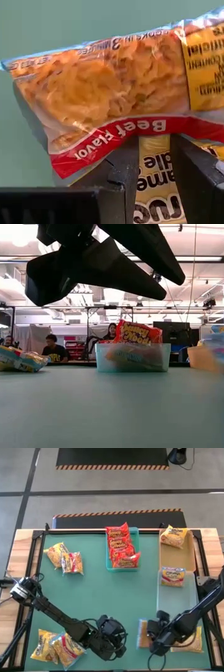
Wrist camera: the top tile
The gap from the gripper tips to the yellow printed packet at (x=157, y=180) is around 0.7 inches.
